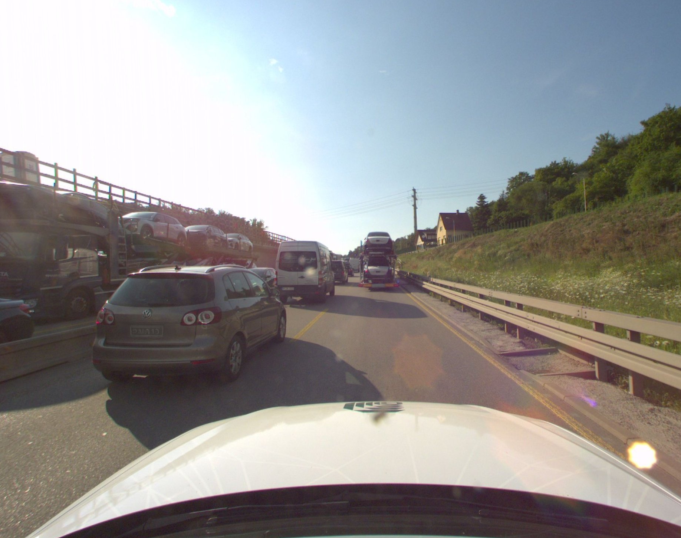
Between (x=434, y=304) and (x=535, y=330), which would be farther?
(x=434, y=304)

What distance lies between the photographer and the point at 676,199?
21634 mm

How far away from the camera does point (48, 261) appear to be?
10.5 m

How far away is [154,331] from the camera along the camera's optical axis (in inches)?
163

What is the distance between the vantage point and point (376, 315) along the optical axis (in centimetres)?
1135

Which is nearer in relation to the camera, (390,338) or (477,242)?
(390,338)

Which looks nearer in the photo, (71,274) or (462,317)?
(462,317)

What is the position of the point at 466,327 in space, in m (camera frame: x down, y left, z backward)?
(1.39, -3.02, -8.38)

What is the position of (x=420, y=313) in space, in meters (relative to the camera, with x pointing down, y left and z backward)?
(1.45, -2.65, -11.59)

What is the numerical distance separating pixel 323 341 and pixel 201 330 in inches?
144

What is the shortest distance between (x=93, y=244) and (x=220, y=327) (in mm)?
9822

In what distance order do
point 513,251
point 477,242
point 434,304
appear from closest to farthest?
point 434,304, point 513,251, point 477,242

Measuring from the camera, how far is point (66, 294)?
1099 cm

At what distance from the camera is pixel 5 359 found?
5360mm

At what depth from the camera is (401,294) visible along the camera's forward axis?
19.9 m

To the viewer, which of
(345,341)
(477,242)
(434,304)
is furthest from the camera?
(477,242)

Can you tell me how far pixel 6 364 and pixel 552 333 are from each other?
25.8 feet

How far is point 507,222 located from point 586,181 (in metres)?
12.8

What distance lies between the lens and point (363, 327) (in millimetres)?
9329

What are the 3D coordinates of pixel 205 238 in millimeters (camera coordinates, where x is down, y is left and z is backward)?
(-1680, 7306, -20344)

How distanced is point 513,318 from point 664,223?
2073cm

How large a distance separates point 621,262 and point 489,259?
1742cm

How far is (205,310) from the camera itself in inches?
174
